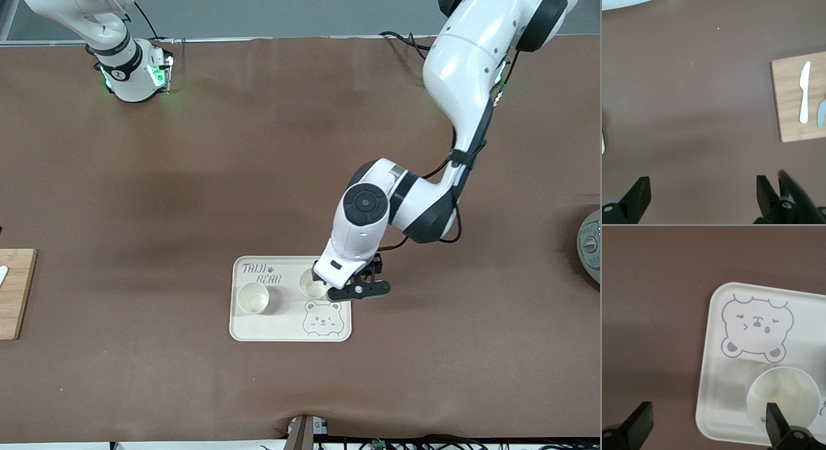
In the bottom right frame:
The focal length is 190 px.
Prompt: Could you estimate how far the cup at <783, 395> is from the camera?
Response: 26.2 cm

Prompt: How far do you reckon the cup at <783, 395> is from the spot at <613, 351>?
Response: 24.9 cm

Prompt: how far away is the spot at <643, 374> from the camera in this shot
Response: 28.0 cm

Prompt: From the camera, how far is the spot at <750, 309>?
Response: 27.1 cm

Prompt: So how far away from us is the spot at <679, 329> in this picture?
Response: 27.7 cm

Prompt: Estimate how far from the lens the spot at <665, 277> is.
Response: 27.6 cm

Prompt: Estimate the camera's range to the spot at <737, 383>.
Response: 27.5 cm

